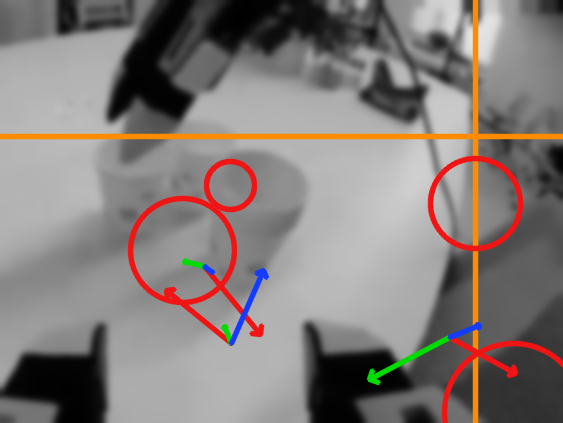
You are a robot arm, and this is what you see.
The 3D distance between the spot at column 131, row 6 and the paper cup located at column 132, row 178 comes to 3229 mm.
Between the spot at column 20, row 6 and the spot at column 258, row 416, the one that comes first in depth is the spot at column 258, row 416.
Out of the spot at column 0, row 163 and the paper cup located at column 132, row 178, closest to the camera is the paper cup located at column 132, row 178.
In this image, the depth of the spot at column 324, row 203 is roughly 438 mm.
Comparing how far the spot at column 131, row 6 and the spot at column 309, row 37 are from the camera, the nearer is the spot at column 309, row 37.
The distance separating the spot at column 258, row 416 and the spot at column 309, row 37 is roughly 882 mm.
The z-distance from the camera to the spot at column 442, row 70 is 2881 mm.
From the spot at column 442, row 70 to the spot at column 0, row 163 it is 3565 mm.
